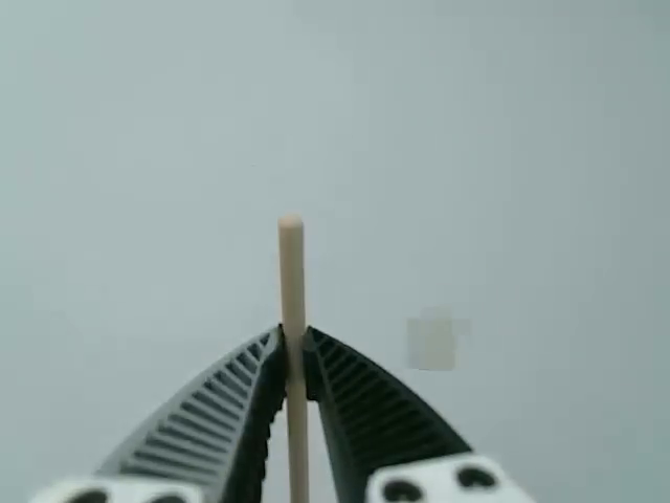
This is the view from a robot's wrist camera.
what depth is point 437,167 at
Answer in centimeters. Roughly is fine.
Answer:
About 50cm.
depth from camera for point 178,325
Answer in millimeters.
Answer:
About 468mm.
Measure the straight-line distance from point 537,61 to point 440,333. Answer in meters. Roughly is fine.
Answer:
About 0.31m.
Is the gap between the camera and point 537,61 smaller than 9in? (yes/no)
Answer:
No.
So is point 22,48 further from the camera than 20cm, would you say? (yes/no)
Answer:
Yes.
